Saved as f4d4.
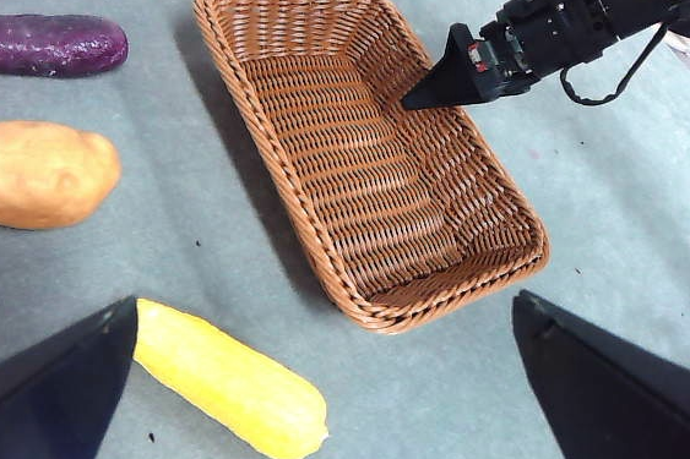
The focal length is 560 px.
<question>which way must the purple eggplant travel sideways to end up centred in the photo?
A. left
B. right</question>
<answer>B</answer>
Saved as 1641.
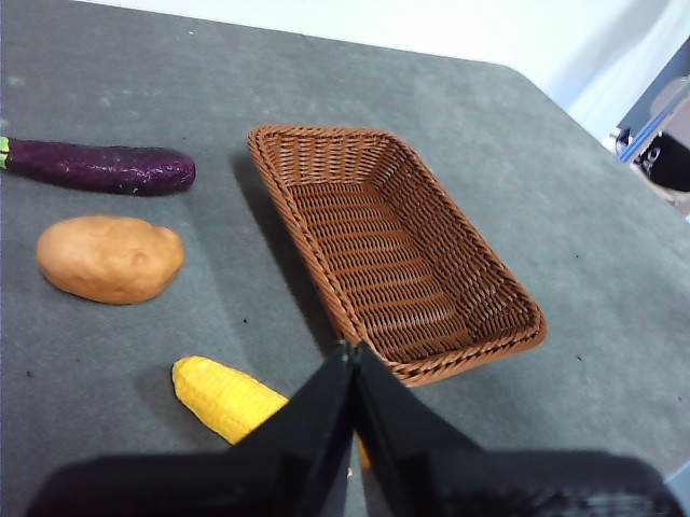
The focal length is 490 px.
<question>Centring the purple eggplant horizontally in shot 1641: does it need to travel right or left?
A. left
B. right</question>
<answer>B</answer>
